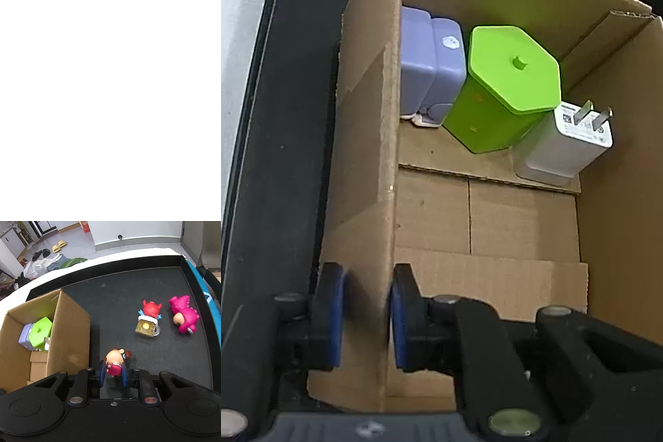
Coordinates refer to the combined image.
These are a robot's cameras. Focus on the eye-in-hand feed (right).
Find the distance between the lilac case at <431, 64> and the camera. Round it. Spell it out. Nine inches
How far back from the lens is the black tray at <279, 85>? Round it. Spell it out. Ten inches
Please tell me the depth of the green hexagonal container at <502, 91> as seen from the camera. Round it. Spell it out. Nine inches
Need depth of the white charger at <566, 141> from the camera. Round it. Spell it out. Ten inches
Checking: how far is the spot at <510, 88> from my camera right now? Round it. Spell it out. Ten inches
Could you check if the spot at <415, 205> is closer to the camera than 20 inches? Yes
